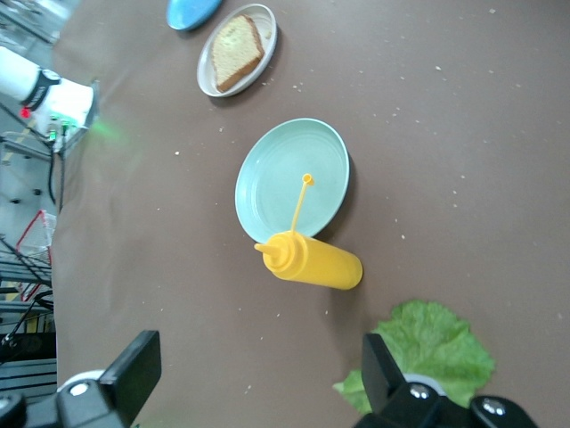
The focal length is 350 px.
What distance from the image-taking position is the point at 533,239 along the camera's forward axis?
341 millimetres

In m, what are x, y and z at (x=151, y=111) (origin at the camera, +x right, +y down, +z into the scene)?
(-0.331, -0.255, 0.839)

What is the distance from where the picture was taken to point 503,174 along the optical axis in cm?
37.1

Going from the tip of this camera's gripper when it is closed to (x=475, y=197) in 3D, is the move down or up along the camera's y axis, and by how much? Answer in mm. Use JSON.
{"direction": "up", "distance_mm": 80}

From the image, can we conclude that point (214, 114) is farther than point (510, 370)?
Yes

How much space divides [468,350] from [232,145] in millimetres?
487

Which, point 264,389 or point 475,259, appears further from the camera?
point 264,389

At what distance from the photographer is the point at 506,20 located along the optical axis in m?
0.413

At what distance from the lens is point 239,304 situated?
0.530m

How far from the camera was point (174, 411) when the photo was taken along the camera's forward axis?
0.547 metres

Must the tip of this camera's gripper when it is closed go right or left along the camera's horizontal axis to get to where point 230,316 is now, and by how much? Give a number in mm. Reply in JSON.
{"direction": "left", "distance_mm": 78}

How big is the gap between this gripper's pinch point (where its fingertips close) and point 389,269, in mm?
283

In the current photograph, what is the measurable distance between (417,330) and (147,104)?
2.625ft

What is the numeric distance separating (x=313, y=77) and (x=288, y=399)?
485mm

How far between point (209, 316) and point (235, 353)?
0.079 m

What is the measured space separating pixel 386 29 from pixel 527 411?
0.501 m

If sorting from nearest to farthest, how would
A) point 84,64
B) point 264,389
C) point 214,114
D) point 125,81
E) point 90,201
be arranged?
point 264,389, point 214,114, point 90,201, point 125,81, point 84,64

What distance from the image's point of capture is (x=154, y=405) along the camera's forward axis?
0.574 m

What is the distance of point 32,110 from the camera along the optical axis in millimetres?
990

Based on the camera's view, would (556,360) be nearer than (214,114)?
Yes

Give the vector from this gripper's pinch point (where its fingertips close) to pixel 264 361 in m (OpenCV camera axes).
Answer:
(-0.020, 0.143, 0.313)

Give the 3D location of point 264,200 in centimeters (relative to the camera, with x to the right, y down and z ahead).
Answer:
(-3.7, -2.4, 54.6)

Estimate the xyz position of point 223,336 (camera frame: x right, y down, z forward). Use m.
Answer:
(-0.098, 0.186, 0.530)

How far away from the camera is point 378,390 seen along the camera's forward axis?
0.396 ft

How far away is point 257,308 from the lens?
508 mm

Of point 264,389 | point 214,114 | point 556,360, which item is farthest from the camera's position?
point 214,114

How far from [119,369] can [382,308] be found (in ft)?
1.117
